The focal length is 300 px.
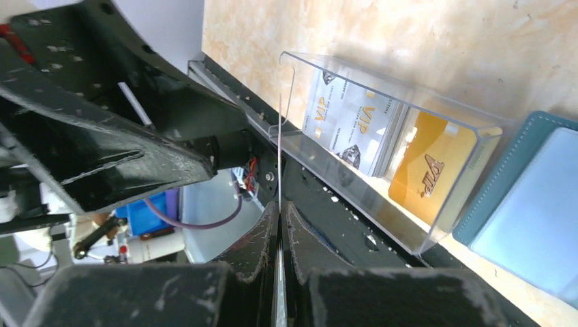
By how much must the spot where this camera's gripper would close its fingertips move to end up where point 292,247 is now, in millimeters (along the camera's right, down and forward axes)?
(5, 4, -62)

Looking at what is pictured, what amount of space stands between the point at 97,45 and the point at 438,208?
257 mm

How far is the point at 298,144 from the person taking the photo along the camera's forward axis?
34.6cm

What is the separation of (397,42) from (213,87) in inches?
16.09

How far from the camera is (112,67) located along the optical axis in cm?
18.9

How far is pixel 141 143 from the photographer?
0.142 metres

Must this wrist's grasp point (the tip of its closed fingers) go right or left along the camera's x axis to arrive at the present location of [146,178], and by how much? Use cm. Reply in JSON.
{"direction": "left", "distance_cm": 7.3}

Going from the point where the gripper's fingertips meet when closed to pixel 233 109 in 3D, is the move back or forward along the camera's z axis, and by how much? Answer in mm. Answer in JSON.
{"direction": "forward", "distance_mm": 34}

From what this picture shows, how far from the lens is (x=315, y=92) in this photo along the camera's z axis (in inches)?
12.60

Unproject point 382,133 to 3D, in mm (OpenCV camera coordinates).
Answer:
(83, -29, 261)

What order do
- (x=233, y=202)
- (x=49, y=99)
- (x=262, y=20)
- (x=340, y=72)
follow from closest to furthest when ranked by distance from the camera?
1. (x=49, y=99)
2. (x=340, y=72)
3. (x=262, y=20)
4. (x=233, y=202)

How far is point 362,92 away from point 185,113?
159 millimetres

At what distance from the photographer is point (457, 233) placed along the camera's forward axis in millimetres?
211

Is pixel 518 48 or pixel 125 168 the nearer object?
pixel 125 168

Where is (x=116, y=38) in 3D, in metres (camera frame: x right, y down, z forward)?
(-0.103, -0.076, 0.174)

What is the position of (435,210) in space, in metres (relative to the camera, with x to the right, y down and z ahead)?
(0.110, 0.034, 0.220)

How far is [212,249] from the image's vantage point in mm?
733

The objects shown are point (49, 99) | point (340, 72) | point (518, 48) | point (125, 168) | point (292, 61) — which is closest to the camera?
point (49, 99)

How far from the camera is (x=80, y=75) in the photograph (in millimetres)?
171

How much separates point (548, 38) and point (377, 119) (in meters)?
0.121

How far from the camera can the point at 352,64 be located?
29.2 cm

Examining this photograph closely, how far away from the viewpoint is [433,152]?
8.45 inches

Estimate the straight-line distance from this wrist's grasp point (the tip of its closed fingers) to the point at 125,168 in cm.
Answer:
8.5

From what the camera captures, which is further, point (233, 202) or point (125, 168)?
point (233, 202)

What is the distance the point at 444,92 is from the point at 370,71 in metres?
0.075

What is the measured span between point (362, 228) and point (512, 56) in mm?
201

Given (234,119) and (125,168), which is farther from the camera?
(234,119)
